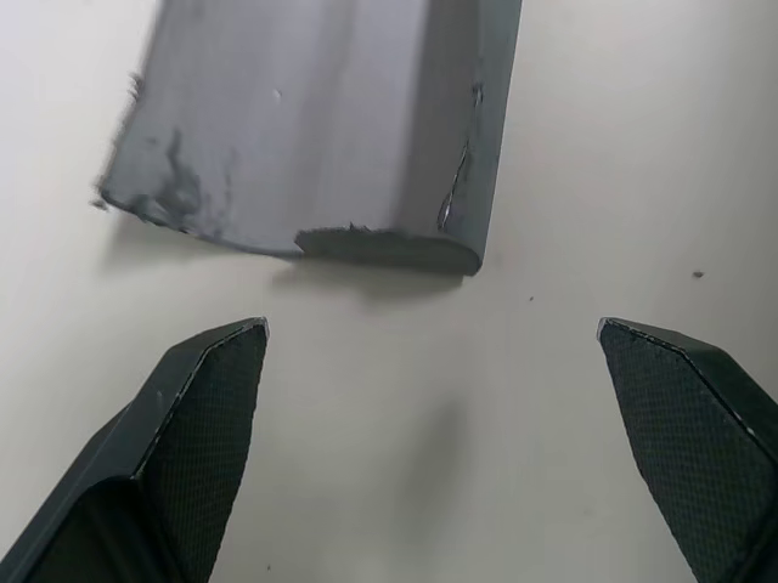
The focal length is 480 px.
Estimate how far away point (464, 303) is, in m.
0.150
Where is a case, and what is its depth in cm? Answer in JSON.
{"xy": [328, 120], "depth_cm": 17.7}
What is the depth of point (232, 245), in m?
0.170
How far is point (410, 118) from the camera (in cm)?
17.2
